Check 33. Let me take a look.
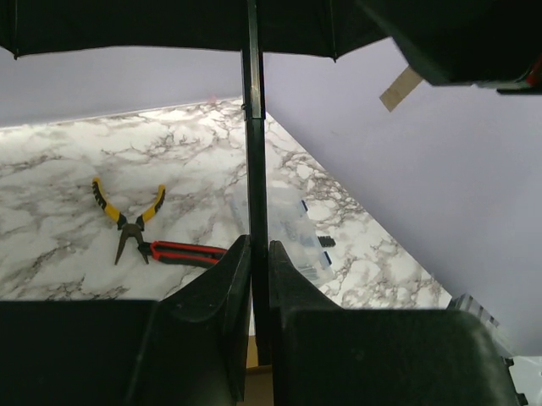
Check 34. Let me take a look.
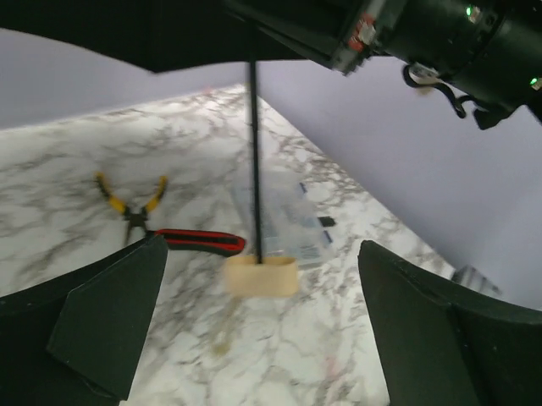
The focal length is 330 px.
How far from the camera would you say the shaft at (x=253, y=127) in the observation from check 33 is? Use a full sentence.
The shaft at (x=253, y=127) in the observation from check 33 has a depth from the camera of 116 mm.
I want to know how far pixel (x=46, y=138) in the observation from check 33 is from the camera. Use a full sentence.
Pixel (x=46, y=138) in the observation from check 33 appears at a camera distance of 538 mm.
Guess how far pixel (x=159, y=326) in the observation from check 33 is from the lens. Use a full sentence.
Pixel (x=159, y=326) in the observation from check 33 sits 33 mm from the camera.
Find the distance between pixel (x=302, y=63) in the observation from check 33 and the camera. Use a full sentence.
The distance between the lens and pixel (x=302, y=63) in the observation from check 33 is 826 mm.
